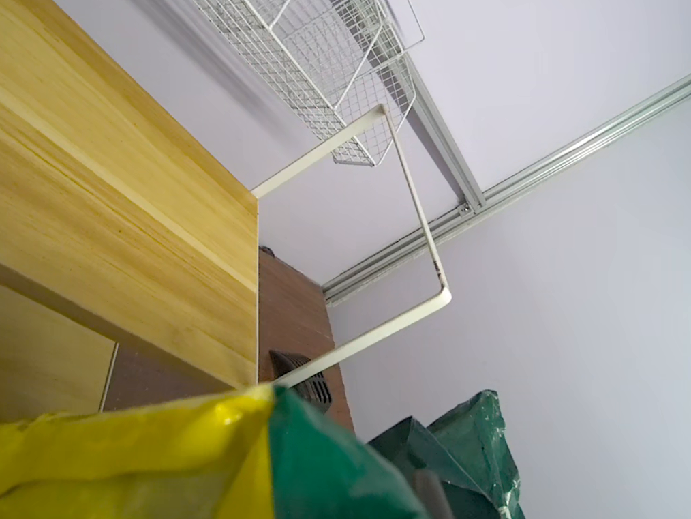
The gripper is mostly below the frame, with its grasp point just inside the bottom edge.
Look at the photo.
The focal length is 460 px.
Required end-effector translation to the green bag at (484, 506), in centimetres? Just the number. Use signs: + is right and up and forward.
[5.2, -13.3, 9.0]

